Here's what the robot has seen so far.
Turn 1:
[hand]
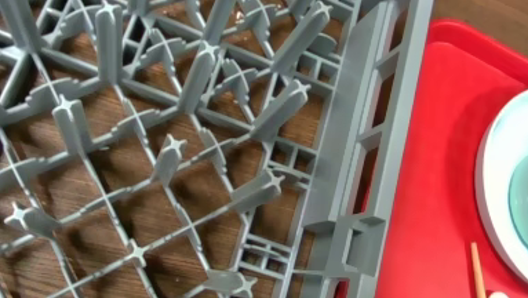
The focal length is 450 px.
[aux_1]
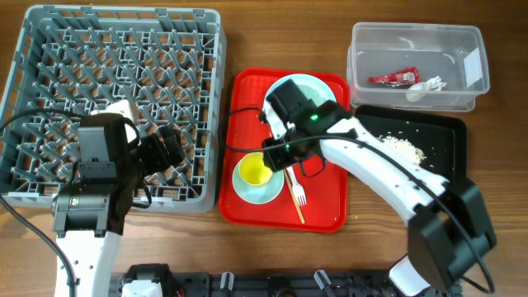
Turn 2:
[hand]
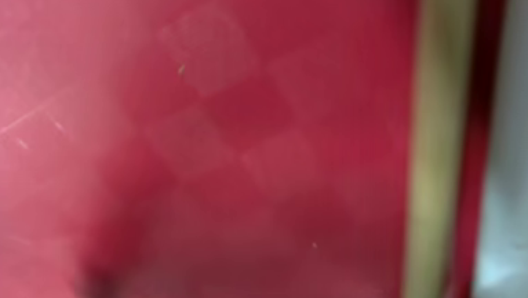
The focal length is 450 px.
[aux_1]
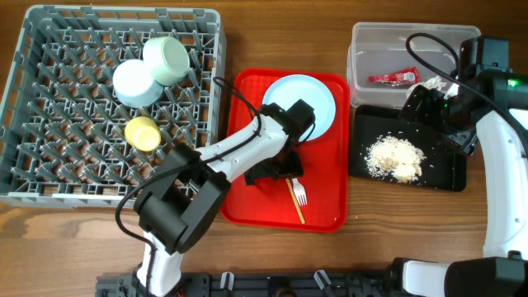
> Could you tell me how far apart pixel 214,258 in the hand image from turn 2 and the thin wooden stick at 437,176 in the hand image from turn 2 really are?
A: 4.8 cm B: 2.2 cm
A
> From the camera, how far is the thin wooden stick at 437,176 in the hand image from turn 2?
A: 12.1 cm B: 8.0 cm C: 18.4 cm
B
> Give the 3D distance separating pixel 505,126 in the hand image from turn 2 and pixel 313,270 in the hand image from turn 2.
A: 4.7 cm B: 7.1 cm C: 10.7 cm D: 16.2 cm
A
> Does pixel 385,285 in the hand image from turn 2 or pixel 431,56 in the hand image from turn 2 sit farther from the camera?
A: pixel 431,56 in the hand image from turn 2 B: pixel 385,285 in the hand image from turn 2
B
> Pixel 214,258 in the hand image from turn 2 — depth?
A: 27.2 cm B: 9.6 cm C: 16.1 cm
B
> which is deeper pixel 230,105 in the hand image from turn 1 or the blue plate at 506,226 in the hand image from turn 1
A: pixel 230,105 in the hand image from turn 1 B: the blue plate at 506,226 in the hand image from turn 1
B
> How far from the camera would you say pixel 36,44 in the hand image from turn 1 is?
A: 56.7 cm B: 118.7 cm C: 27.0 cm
C
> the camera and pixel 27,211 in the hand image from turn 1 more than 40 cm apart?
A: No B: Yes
A
